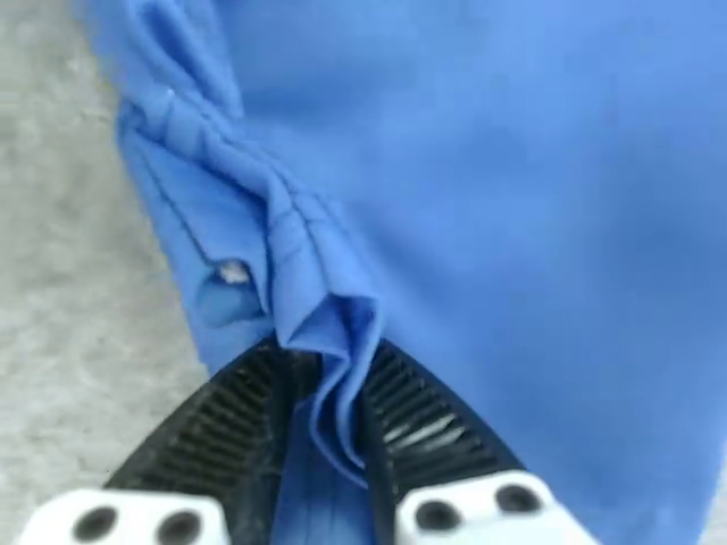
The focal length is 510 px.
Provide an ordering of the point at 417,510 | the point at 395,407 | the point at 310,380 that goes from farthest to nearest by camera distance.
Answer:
the point at 310,380 > the point at 395,407 > the point at 417,510

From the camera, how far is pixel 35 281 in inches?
5.14

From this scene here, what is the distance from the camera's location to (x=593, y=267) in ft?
0.406

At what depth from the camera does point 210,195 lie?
0.111 metres

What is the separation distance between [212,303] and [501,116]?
0.077m

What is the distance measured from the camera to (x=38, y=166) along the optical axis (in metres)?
0.117

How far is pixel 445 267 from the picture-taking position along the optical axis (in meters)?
0.124

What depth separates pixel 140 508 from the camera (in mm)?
73

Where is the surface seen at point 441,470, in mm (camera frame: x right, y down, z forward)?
(14, 33, 84)

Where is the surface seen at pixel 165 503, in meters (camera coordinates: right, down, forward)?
(-0.027, 0.034, 0.074)

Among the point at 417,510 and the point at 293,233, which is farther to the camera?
the point at 293,233

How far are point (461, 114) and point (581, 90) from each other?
24mm

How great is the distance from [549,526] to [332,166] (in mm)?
79

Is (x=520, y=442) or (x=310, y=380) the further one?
(x=520, y=442)

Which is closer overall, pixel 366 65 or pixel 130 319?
pixel 366 65

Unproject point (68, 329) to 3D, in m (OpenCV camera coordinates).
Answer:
(-0.076, 0.016, 0.137)

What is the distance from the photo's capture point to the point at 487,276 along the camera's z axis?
0.125 meters

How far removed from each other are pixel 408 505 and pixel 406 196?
0.066m

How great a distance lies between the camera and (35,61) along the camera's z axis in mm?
107

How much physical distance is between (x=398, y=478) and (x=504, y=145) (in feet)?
0.235

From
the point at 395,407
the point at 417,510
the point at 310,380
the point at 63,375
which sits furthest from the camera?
the point at 63,375

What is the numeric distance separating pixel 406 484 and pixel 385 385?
25 millimetres

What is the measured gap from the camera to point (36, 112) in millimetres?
112
